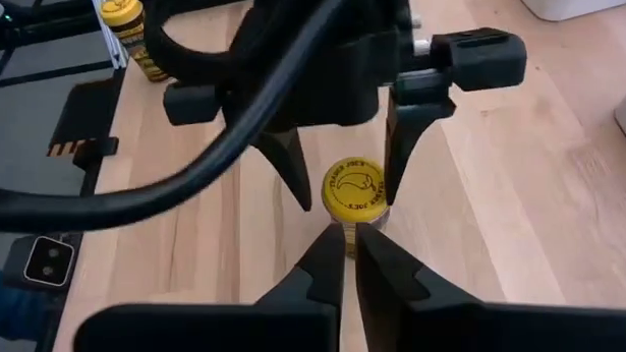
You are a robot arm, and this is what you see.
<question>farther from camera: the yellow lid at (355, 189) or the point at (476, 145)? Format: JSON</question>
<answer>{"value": "point at (476, 145)"}</answer>
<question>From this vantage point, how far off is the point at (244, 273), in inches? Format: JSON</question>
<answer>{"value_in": 13}</answer>
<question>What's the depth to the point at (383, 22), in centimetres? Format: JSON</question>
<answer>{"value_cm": 11}</answer>
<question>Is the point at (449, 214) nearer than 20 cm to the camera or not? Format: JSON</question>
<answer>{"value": false}</answer>
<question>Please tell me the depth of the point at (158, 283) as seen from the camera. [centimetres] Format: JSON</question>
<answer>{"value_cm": 33}</answer>
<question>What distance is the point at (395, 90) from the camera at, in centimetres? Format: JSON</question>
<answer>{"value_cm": 17}</answer>
